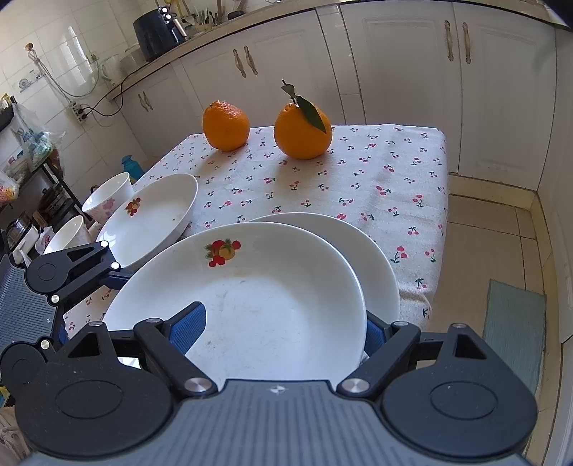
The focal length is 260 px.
Of the spot at (312, 196) and the spot at (123, 299), the shallower in depth is the spot at (123, 299).
Of the spot at (338, 86) and the spot at (218, 255), the shallower in depth is the spot at (218, 255).
Of the spot at (338, 112) and the spot at (401, 177), the shallower in depth is the spot at (401, 177).
The estimated distance from the spot at (123, 299) to the spot at (218, 255) is 7.9 centimeters.
The direct distance between the spot at (338, 112) and the spot at (401, 177) works out to 82.1 centimeters.
The range from the camera to the spot at (180, 295) is 18.5 centimeters.
A straight line from the spot at (180, 295) to the spot at (338, 86) would be 98.4 centimeters long.
